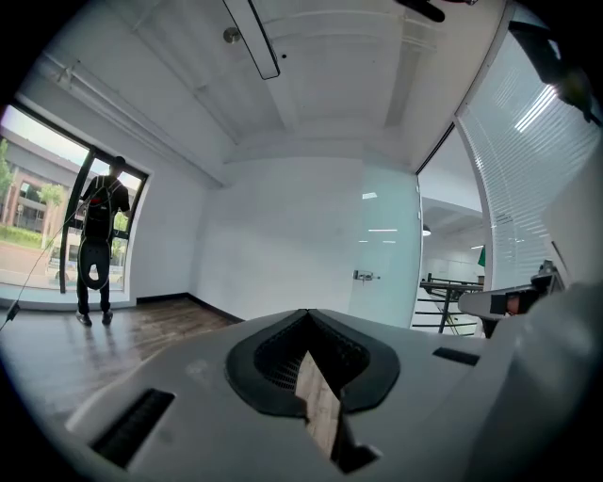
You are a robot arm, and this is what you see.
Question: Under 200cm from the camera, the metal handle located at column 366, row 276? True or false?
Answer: true

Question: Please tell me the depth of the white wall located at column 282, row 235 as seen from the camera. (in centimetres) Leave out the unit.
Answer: 179.6

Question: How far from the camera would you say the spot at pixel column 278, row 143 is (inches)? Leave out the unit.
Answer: 85.5

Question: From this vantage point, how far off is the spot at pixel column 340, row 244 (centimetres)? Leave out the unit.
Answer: 162.9

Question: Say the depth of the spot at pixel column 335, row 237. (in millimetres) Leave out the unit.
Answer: 1652

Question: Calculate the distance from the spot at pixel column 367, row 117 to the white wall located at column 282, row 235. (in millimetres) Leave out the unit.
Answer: 2444

